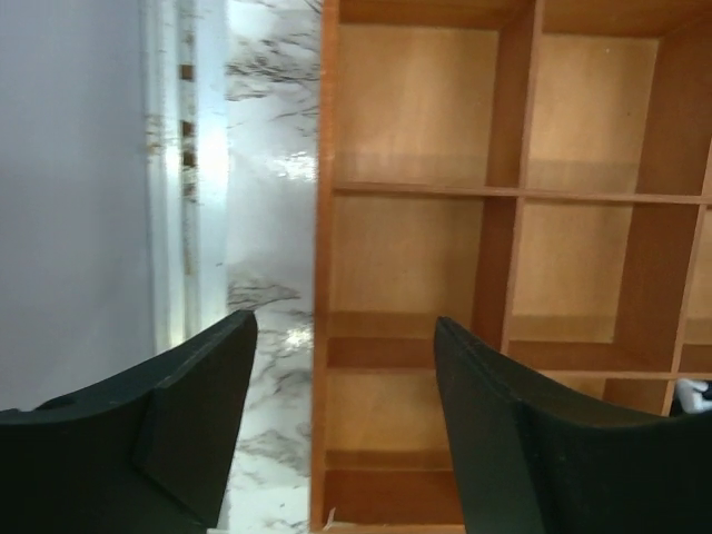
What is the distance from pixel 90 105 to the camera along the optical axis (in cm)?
20.6

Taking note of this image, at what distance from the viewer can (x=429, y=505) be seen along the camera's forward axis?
0.754 ft

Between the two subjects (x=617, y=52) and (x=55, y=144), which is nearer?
(x=55, y=144)

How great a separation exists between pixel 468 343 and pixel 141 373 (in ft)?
0.253

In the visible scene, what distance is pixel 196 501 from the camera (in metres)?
0.098

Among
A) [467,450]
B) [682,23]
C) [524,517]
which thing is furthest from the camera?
[682,23]

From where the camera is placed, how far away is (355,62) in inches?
8.55

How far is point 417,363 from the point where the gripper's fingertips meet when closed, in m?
0.076

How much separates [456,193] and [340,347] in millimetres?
96

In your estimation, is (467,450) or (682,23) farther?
(682,23)

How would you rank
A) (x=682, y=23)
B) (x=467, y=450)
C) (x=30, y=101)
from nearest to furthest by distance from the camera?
(x=467, y=450), (x=30, y=101), (x=682, y=23)

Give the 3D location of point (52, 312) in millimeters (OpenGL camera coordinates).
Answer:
(-136, -18, -191)

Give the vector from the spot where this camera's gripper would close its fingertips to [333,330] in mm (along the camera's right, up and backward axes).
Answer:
(-8, -14, -93)

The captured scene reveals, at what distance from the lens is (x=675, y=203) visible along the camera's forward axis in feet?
0.636

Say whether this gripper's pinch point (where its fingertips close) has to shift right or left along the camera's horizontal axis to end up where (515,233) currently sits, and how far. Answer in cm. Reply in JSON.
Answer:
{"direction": "right", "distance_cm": 7.6}

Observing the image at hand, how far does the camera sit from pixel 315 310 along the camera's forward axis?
0.193 meters

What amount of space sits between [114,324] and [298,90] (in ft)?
0.521

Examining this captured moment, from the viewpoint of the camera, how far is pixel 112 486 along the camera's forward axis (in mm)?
66

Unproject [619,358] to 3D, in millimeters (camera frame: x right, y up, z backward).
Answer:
(136, -45, -226)

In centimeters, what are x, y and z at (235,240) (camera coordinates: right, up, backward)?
(-6.7, 1.7, -23.6)

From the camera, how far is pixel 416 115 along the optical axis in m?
0.223

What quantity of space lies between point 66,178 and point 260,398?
15.0 cm

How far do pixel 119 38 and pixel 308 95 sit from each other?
4.05 inches

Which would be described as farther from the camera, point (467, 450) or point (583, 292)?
point (583, 292)

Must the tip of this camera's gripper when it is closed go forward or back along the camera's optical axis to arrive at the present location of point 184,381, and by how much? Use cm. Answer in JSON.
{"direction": "back", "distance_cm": 5.8}

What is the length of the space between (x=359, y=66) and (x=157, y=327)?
190mm

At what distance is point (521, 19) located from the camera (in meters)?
0.192
